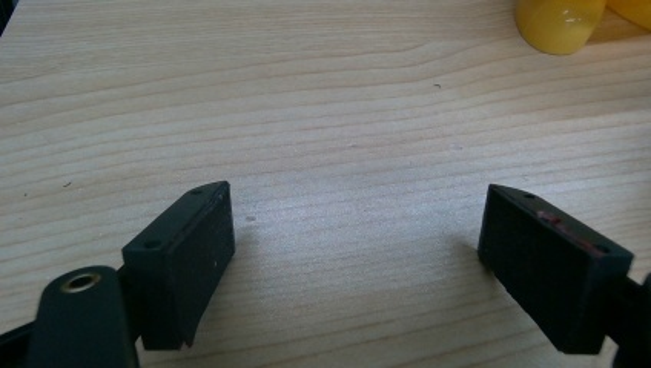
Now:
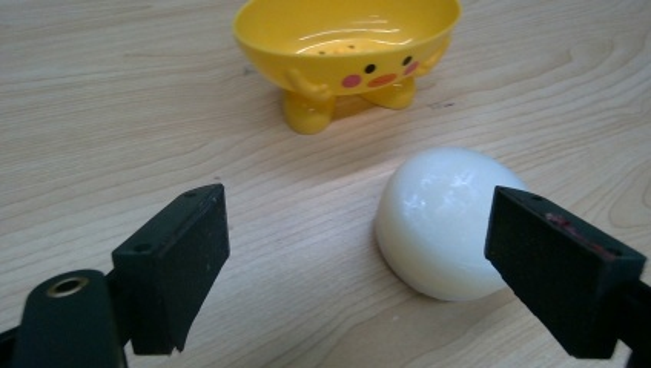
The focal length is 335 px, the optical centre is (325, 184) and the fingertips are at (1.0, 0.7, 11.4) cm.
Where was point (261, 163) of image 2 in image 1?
[493, 78]
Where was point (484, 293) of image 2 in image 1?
out of view
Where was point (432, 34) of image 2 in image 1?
out of view
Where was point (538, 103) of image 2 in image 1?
out of view
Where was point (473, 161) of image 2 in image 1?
out of view
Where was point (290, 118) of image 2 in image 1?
[533, 31]
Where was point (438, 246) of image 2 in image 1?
out of view
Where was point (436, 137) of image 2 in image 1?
out of view
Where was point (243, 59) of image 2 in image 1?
out of view
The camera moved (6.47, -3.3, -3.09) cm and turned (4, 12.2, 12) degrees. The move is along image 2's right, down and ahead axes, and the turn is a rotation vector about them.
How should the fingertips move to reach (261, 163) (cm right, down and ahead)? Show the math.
Same point in image 1: (493, 78)
Lens distortion: small
With the camera's turn undone = (493, 78) rotated by (-4, -12.2, -12) degrees = (389, 87)
Disparity in x = 389 - 261 = 128 px
Pixels from centre = 389 - 325 = 64 px
Depth = (focal length * move right - pixels from centre * move ahead) / disparity = (335 * 6.47 - 64 * (-3.09)) / 128 = (2167.45 - (-197.76)) / 128 = 2365.21 / 128 = 18.5 cm
Right of the camera = (x - centre x) * depth / focal length = (261 - 325) * 18.5 / 335 = -3.5 cm
Down from the camera = (y - centre y) * depth / focal length = (163 - 184) * 18.5 / 335 = -1.2 cm
From the fingertips = (right, down, depth) - fingertips = (-3.5, -1.2, 18.5) - (1.0, 0.7, 11.4) = (-4.5, -1.9, 7.1) cm
Would closing now pinch that exact spot? no
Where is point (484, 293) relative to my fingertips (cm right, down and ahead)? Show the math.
Same point in image 1: out of view, so can't triangulate
Estimated depth ~ 13.0 cm
Right of the camera = (x - centre x) * depth / focal length = (484 - 325) * 13.0 / 335 = 6.2 cm
Down from the camera = (y - centre y) * depth / focal length = (293 - 184) * 13.0 / 335 = 4.2 cm
From the fingertips = (right, down, depth) - fingertips = (6.2, 4.2, 13.0) - (1.0, 0.7, 11.4) = (5.2, 3.5, 1.6) cm
Would closing now pinch that exact spot? no
